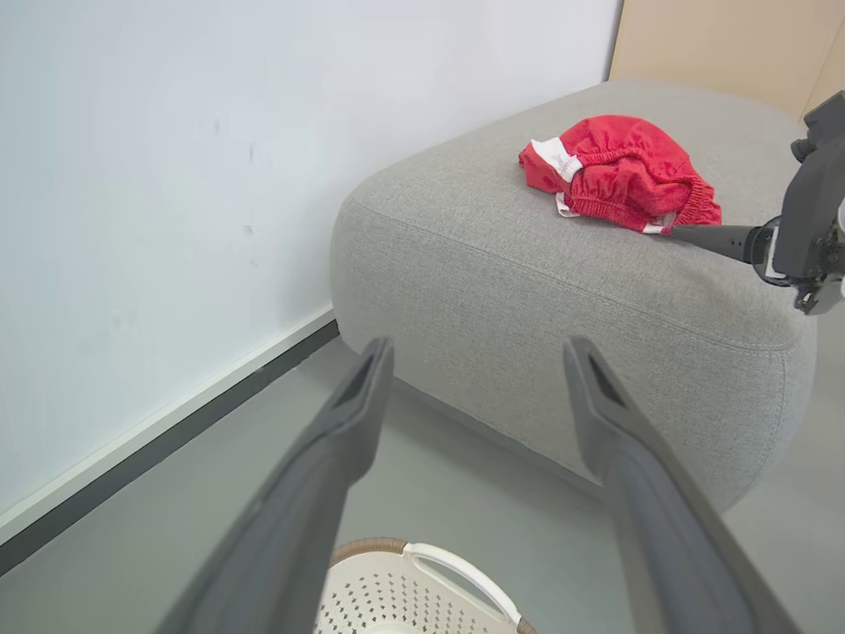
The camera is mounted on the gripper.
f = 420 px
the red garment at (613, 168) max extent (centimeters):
20
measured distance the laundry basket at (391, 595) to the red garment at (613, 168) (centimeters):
47
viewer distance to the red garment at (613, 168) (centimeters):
41
